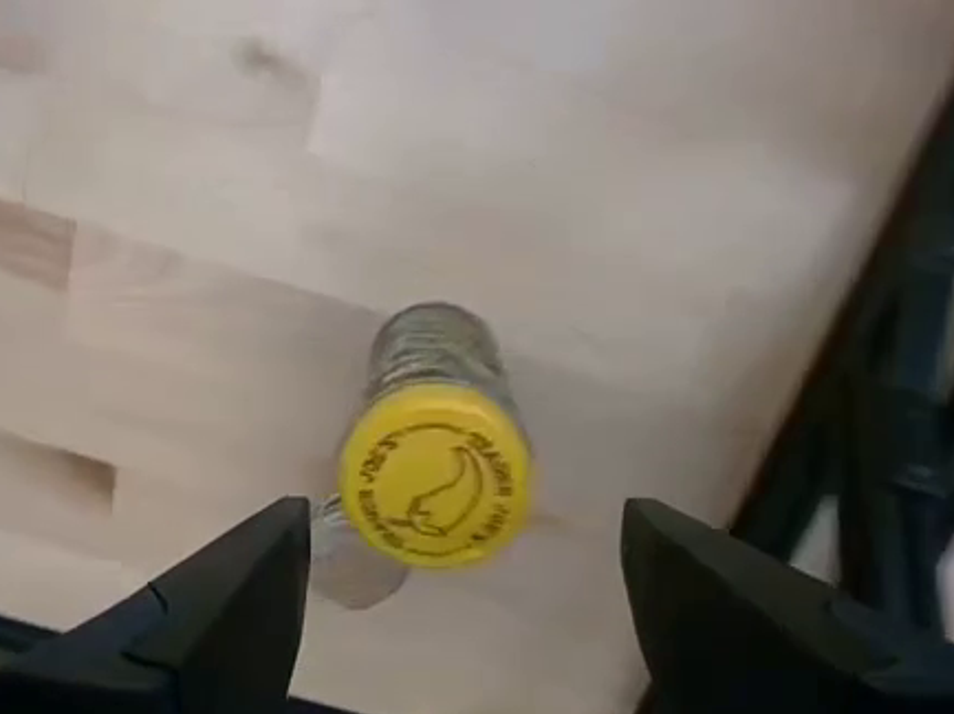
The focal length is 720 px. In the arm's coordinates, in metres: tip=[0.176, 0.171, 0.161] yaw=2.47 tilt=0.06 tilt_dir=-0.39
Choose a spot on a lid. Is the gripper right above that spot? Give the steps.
Lid: at (435, 455)
Where the gripper would land: (453, 283)
Offset right in the image ~ -0.006 m
Offset up in the image ~ -0.019 m
Image right, in the arm's axes = (cos(yaw), sin(yaw)) = (cos(2.47), sin(2.47)) = (-0.783, 0.622)
Image up, in the arm's axes = (-sin(yaw), cos(yaw)) = (-0.622, -0.783)
Move = offset right * image right + offset up * image up = -0.006 * (-0.783, 0.622) + (-0.019) * (-0.622, -0.783) = (0.017, 0.011) m
Target = tip + move = (0.176, 0.171) + (0.017, 0.011) = (0.193, 0.182) m
Length of the move = sqrt(0.017**2 + 0.011**2) = 0.02025 m
Lined up (within 0.02 m)? 0.02025 >= 0.02, so no
